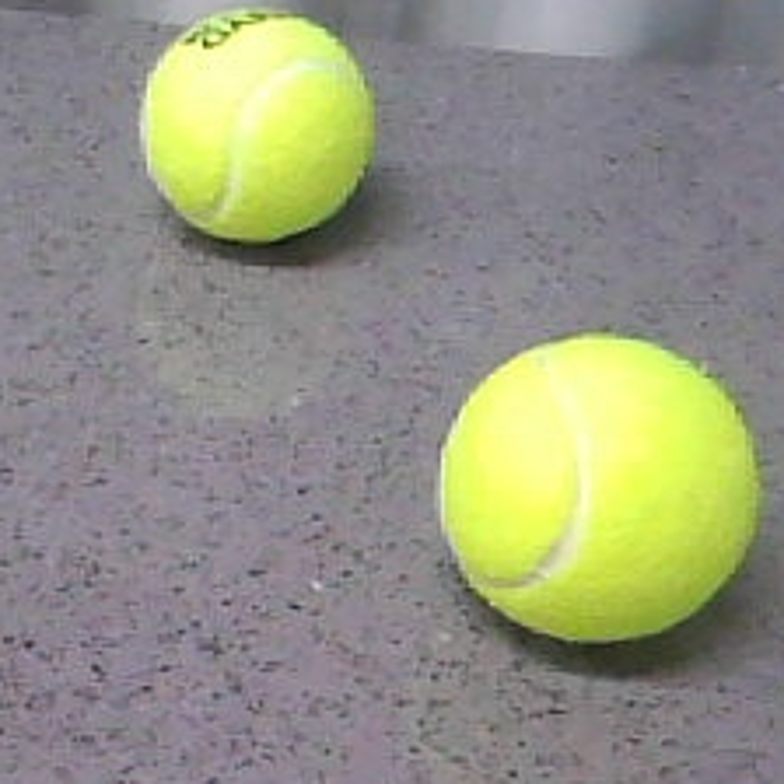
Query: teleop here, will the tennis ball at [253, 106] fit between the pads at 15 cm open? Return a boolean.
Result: True
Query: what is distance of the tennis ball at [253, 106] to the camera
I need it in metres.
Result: 0.482 m
